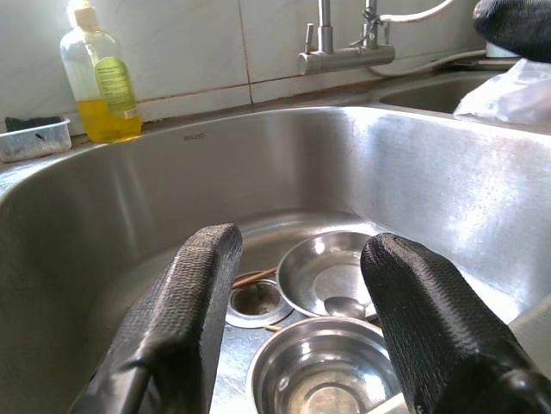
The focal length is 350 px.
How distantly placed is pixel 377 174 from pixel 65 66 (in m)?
0.427

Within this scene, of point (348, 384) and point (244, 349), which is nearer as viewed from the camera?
point (348, 384)

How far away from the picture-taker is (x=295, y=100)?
58.4cm

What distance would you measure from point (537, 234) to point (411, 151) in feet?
0.544

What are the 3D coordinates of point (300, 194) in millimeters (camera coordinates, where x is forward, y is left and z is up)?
(573, -35, 15)

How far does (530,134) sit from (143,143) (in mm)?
443

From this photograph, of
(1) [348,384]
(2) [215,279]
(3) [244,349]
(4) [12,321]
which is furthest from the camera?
(3) [244,349]

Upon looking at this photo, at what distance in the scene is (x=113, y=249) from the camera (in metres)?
0.445

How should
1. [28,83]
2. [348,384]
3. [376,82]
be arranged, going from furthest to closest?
[376,82] > [28,83] > [348,384]

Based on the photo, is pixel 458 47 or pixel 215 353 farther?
pixel 458 47

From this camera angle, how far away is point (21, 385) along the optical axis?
0.210 metres

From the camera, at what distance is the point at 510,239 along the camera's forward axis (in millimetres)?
355

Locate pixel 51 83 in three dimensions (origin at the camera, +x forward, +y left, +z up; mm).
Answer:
(454, 298, 157)

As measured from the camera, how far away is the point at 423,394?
0.217 feet

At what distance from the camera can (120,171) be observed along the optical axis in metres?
0.454

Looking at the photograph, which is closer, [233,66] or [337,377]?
[337,377]

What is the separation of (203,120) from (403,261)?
47.7 cm

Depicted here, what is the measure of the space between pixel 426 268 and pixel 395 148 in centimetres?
41.6

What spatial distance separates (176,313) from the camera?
0.060m

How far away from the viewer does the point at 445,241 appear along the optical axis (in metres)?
0.431

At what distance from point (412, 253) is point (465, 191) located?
0.357m

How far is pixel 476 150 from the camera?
1.214 feet

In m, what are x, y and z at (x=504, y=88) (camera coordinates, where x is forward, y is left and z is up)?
(0.350, -0.227, 0.116)
